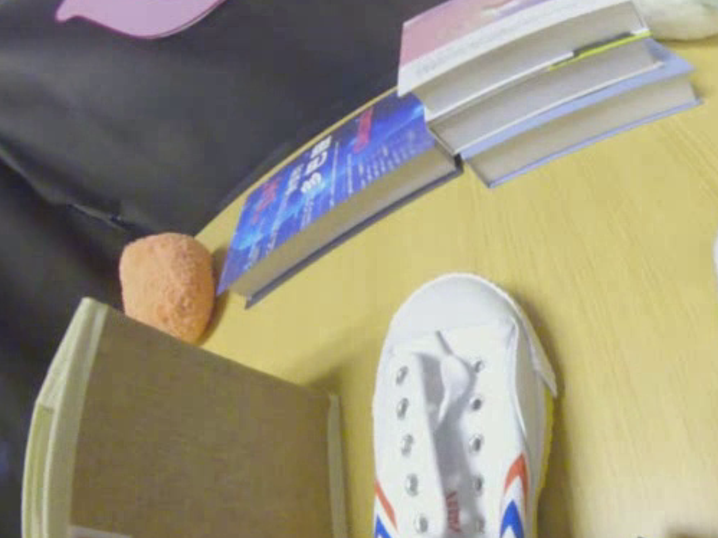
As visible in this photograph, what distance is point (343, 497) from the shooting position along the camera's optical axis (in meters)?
0.259

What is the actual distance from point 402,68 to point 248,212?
0.906 ft

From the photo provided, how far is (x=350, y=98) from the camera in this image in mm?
706

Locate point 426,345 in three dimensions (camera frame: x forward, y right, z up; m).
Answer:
(0.222, 0.032, -0.042)

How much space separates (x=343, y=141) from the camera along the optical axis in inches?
18.36

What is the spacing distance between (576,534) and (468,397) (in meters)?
0.087

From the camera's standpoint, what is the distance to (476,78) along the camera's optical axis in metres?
0.275

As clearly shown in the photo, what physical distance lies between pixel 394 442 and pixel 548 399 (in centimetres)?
7.2

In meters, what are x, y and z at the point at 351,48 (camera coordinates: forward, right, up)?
(0.630, -0.042, 0.375)

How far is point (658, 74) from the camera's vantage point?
24.0 cm

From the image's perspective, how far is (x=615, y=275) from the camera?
21.7 centimetres

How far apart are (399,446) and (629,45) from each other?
0.299m

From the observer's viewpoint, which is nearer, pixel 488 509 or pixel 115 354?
pixel 488 509

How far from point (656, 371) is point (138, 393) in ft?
0.789

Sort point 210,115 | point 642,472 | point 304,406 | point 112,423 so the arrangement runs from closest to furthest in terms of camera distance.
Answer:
point 642,472
point 112,423
point 304,406
point 210,115

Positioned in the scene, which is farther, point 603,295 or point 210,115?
point 210,115

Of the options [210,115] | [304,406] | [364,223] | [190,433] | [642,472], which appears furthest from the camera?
[210,115]

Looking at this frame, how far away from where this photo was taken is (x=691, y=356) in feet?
0.542

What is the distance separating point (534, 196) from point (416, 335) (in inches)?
5.38

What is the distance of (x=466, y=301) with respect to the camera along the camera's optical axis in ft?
0.738

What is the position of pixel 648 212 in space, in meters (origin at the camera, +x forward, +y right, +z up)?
(0.224, 0.152, 0.044)

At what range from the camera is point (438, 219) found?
34.3 cm

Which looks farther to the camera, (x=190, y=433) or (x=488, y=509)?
(x=190, y=433)
